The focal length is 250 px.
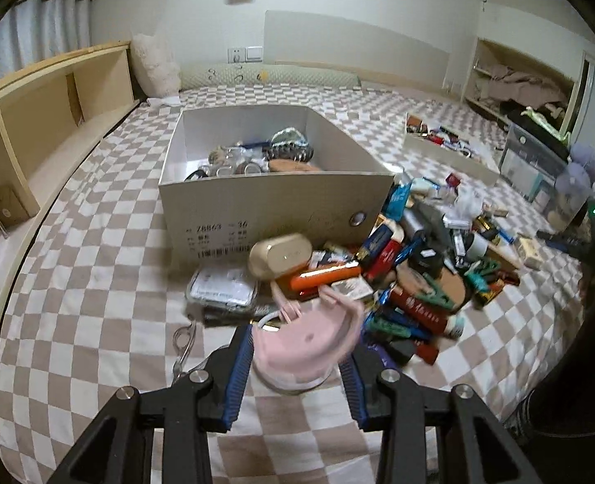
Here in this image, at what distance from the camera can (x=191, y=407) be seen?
0.059 m

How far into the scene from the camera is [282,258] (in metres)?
0.255

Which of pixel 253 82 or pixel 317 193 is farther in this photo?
pixel 253 82

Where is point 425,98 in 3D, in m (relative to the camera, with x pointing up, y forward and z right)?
(0.847, 1.164, 0.739)

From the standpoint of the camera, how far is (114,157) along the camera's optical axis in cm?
46.2

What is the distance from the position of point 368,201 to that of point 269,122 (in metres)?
0.307

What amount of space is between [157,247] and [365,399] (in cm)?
31.1

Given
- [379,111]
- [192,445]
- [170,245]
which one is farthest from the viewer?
[379,111]

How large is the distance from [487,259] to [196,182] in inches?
15.91

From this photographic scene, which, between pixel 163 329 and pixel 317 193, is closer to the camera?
pixel 163 329

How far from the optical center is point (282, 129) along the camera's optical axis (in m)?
0.503

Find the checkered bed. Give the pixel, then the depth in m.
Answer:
(89,294), 0.223 m

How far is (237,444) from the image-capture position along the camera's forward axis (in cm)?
15.0

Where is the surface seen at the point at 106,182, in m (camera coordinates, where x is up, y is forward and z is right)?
(0.131, 0.394, -0.381)

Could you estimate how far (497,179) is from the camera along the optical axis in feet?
1.819

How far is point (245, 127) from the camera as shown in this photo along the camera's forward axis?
478 mm

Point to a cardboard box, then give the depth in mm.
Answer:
(270, 196), 253 mm

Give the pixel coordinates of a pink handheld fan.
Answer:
(307, 352)

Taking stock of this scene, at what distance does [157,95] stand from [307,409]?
108.6 cm

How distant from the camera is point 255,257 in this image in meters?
0.250
